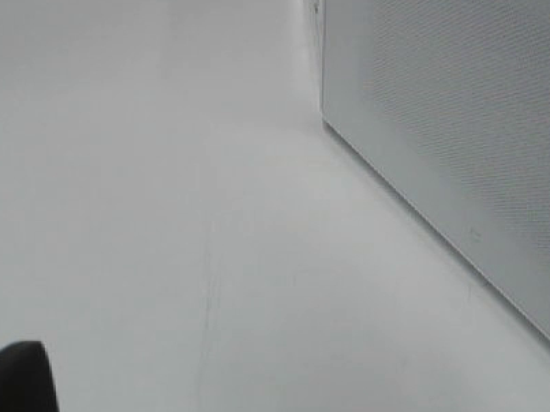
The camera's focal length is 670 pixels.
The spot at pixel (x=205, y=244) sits 19 in from the camera.
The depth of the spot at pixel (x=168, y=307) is 17 in.
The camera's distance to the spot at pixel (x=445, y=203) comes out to 17 in.
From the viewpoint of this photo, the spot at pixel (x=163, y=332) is 17 in away.
